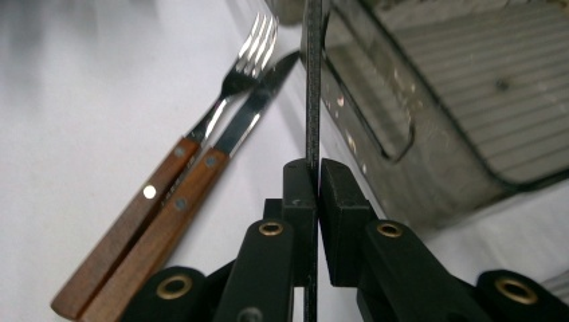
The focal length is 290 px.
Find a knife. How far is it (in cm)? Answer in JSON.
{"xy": [149, 254], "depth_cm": 13.1}
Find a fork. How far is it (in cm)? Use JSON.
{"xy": [93, 273], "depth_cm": 12.8}
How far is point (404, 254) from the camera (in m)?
0.060
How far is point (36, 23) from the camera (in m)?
0.222
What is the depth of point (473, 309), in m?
0.046
